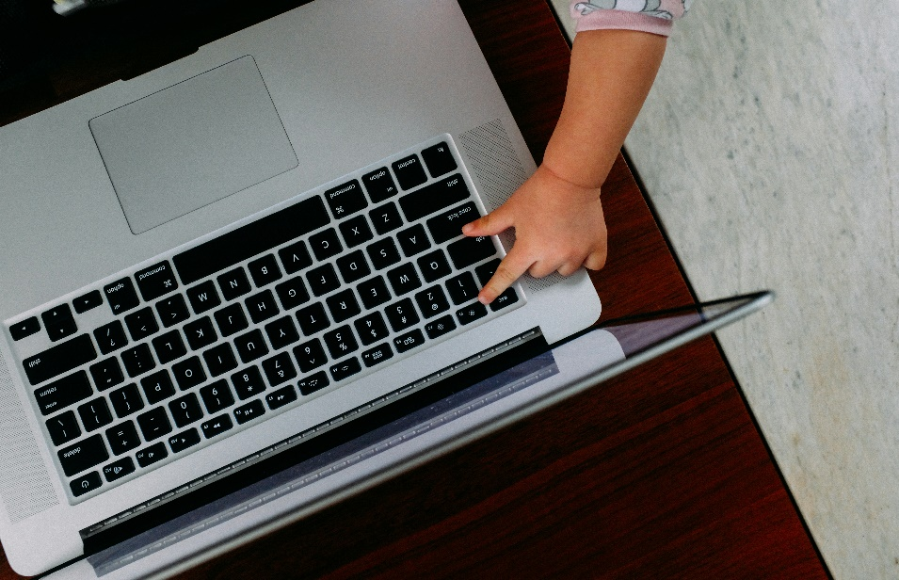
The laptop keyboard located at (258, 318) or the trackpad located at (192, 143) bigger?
laptop keyboard
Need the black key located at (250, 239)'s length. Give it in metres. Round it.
0.09
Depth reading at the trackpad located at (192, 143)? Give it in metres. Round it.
0.49
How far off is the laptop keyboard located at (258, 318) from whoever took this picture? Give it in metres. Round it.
0.47
